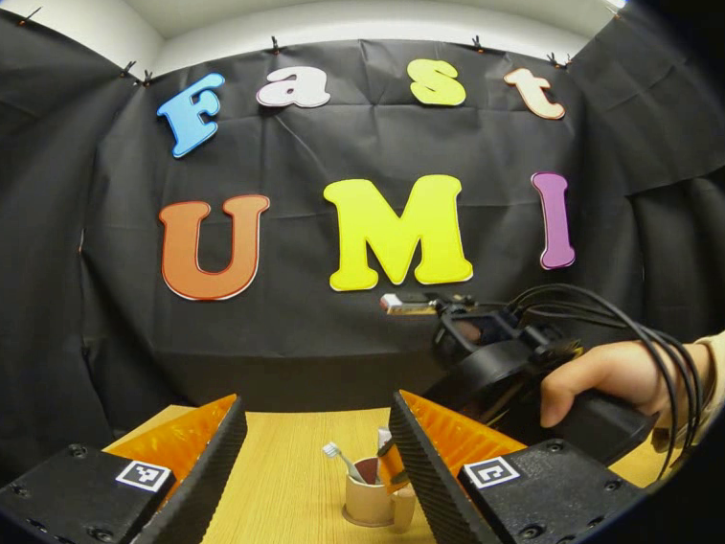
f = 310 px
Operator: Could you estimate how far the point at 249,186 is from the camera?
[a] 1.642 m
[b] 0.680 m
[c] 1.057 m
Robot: b
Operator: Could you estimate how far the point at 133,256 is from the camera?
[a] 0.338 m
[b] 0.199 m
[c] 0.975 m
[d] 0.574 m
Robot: d
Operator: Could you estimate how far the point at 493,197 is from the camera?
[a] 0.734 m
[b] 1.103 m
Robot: a
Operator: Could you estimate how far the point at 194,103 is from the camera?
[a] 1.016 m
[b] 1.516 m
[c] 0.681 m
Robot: c
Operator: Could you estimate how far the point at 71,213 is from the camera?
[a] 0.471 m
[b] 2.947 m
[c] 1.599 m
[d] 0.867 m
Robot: a
